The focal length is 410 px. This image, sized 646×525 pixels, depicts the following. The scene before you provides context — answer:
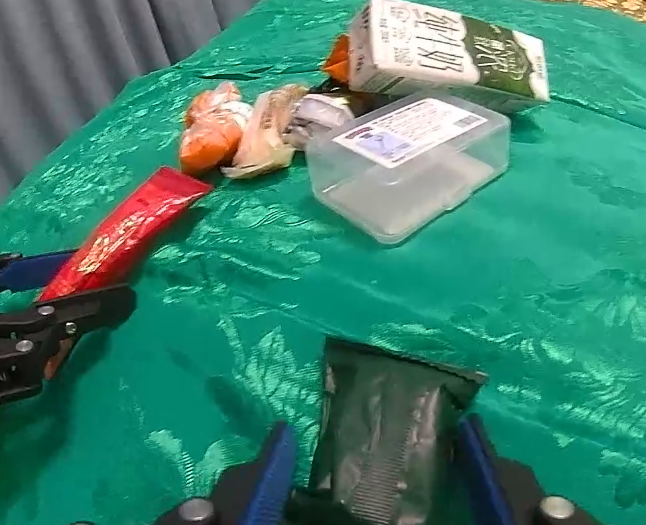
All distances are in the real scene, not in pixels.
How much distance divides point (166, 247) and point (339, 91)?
0.443ft

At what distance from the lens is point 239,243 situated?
0.193m

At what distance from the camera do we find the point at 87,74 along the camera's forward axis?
3.414ft

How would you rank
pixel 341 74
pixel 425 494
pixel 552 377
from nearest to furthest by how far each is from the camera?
pixel 425 494, pixel 552 377, pixel 341 74

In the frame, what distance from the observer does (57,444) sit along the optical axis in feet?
0.449

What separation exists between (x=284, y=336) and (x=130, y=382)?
0.069 meters

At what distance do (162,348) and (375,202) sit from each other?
0.106 m

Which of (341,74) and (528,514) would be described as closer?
(528,514)

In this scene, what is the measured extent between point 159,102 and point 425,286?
0.376m

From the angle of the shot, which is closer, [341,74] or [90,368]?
[90,368]

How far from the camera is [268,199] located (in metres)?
0.215

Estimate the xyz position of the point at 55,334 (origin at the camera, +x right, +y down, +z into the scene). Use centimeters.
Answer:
(-10.8, 2.3, 13.6)

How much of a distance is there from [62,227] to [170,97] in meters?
0.202

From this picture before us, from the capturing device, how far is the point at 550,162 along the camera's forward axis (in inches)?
7.82

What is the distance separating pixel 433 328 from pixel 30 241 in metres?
0.313

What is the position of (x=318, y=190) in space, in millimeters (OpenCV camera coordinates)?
(-3, -35, 199)

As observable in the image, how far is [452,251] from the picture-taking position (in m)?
0.164

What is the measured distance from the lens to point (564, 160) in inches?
7.80

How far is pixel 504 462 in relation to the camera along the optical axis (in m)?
0.081

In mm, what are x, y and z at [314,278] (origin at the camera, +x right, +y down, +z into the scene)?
(-3, 6, 166)

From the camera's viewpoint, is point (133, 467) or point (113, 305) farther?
point (113, 305)

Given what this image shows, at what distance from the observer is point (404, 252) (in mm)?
168

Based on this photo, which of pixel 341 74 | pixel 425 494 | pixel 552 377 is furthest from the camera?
pixel 341 74
